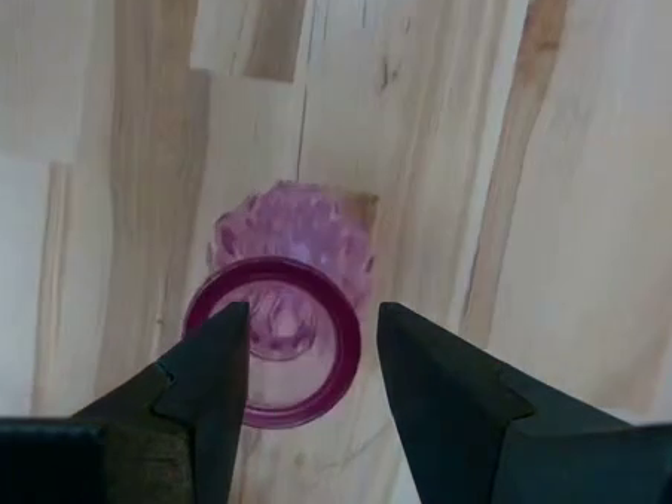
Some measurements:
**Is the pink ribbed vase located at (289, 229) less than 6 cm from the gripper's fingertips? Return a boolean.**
False

